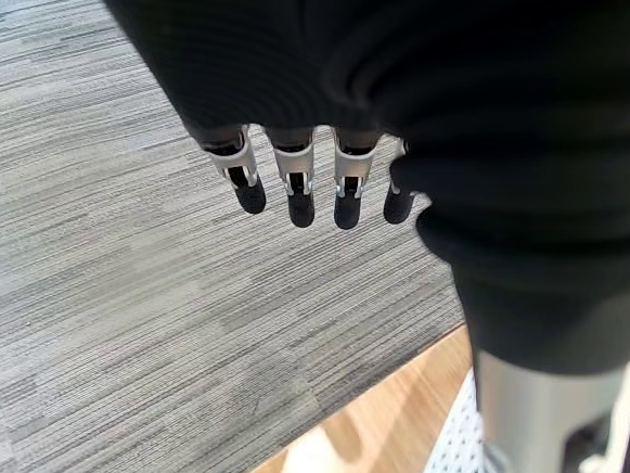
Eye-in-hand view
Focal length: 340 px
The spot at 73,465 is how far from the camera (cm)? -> 51.1
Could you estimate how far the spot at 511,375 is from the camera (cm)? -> 6.3
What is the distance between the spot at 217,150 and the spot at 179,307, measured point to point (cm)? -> 59.5
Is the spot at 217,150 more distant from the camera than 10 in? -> No
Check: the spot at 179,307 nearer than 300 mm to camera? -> No
